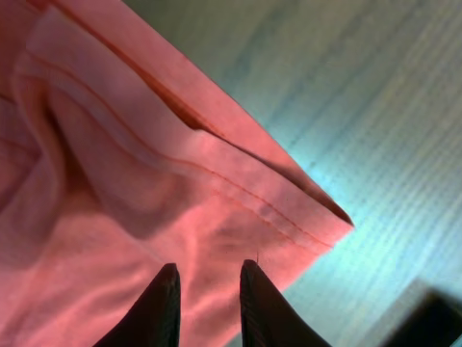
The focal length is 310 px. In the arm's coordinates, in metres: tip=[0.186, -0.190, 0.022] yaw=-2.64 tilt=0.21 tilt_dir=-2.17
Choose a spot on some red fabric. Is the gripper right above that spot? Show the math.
Red fabric: pixel (91, 173)
Spot straight below the gripper: (192, 230)
Error right in the picture: about -0.036 m
Error up in the picture: about 0.026 m
Picture right, in the arm's axes = (cos(yaw), sin(yaw)) = (cos(-2.64), sin(-2.64)) = (-0.877, -0.481)
Picture up, in the arm's axes = (-sin(yaw), cos(yaw)) = (0.481, -0.877)
Move = error right * picture right + error up * picture up = -0.036 * (-0.877, -0.481) + 0.026 * (0.481, -0.877) = (0.044, -0.005) m
Target = tip + move = (0.186, -0.190) + (0.044, -0.005) = (0.230, -0.195) m
Distance to move = sqrt(0.044^2 + (-0.005)^2) = 0.044 m
Lined up (within 0.02 m)? 0.044 >= 0.02, so no
